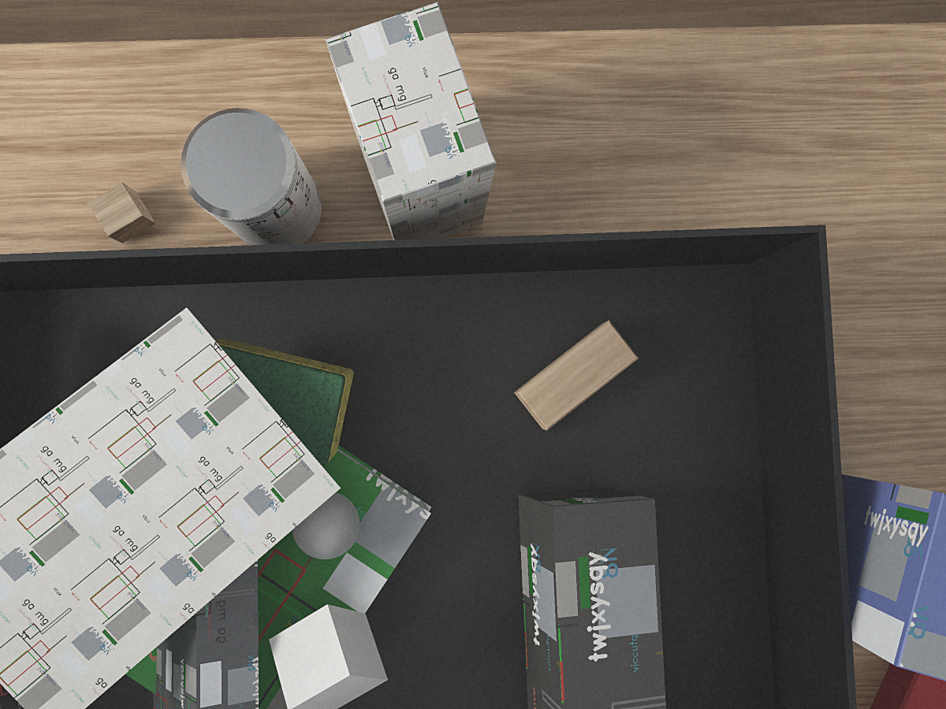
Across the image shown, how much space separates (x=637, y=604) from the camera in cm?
53.8

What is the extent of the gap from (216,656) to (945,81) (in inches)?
25.50

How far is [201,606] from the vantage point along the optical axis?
0.49m

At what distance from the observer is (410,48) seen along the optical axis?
46.4 cm

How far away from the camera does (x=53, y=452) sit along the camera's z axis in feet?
1.57

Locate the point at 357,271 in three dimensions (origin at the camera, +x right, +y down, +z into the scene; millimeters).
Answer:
(-79, -57, 585)

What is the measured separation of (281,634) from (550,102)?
0.41 meters

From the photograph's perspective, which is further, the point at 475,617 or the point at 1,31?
the point at 1,31

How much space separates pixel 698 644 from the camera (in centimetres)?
61.2

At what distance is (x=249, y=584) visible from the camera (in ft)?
1.71

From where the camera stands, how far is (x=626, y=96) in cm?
63.4

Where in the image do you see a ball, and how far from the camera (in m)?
(329,528), 0.531 m

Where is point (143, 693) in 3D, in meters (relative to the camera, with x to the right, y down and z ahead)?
(-0.228, 0.235, 0.596)

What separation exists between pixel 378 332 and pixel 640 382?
0.629ft

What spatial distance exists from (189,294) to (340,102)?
6.93 inches

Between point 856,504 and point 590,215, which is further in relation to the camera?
point 590,215

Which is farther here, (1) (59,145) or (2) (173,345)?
(1) (59,145)

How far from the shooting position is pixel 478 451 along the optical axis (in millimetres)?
613
